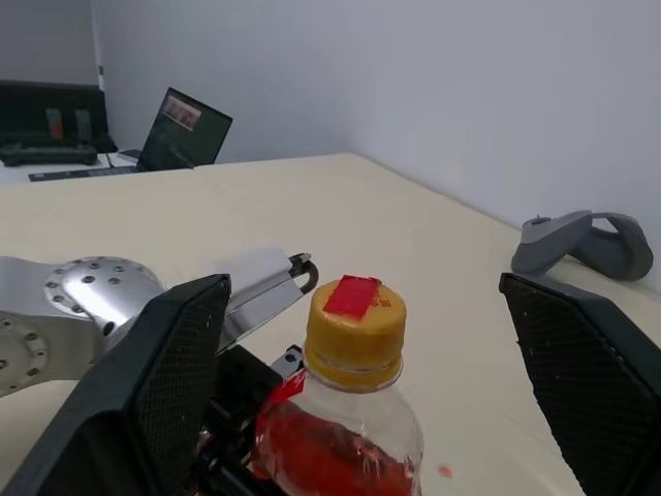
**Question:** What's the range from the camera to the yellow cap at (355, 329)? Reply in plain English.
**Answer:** About 10.2 cm from the camera.

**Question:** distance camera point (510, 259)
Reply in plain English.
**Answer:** Roughly 57.0 cm from the viewpoint.

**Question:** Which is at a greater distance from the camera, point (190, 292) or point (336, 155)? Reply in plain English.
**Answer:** I think point (336, 155).

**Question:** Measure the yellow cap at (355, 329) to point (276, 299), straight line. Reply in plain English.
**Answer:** Estimated: 6.9 cm.

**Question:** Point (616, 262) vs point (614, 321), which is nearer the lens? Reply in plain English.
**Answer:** Point (614, 321) is closest.

